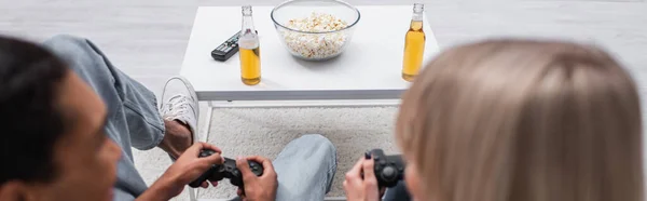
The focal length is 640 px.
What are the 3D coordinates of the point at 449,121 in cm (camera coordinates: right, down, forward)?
(11, 2, 58)

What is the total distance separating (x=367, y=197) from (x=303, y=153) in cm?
37

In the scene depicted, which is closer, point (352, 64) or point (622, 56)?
point (352, 64)

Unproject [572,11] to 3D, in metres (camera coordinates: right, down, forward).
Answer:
(0.98, -0.35, 2.51)

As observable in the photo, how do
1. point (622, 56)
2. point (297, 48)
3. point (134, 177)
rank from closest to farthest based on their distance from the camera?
point (134, 177) → point (297, 48) → point (622, 56)

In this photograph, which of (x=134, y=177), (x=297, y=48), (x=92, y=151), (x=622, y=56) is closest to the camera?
(x=92, y=151)

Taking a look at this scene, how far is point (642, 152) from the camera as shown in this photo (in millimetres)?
603

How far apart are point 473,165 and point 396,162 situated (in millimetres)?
418

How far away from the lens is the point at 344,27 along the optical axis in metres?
1.48

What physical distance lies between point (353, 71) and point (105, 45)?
1.18 m

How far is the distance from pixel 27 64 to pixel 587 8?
2.42 metres

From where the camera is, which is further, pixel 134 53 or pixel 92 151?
pixel 134 53

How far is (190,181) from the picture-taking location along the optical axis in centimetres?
114

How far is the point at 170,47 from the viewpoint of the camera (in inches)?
88.6

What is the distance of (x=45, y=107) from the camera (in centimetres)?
52

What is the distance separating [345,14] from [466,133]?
1.08 m

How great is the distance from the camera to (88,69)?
108 cm

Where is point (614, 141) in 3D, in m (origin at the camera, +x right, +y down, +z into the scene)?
(0.25, 0.03, 0.55)

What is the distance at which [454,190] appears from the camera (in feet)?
1.99

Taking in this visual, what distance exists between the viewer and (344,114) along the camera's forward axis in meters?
1.91

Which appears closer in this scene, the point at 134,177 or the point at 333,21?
the point at 134,177

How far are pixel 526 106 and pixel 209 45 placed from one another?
111cm

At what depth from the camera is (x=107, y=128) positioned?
0.99 metres
